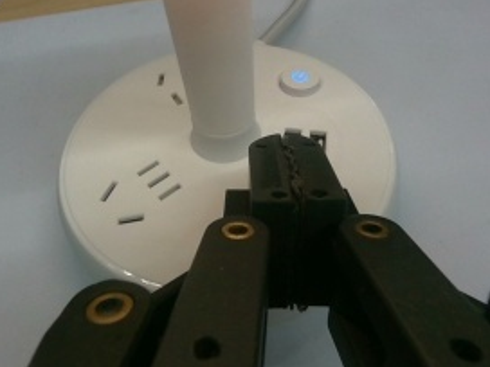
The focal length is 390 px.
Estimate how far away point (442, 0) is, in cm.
24.6
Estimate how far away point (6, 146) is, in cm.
18.3
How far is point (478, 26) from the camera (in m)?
0.227
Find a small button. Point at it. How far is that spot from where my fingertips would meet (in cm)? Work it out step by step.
Where the fingertips would meet: at (278, 180), depth ≈ 11.4 cm
Small button: at (299, 78), depth ≈ 15.3 cm
Forward = object depth - fingertip depth = 15.3 - 11.4 = 3.9 cm
Right of the fingertips ≈ 1.2 cm
Down from the fingertips ≈ -3.7 cm
Total distance = √(forward² + right² + down²) = √(3.9² + 1.2² + (-3.7)²) = 5.5 cm
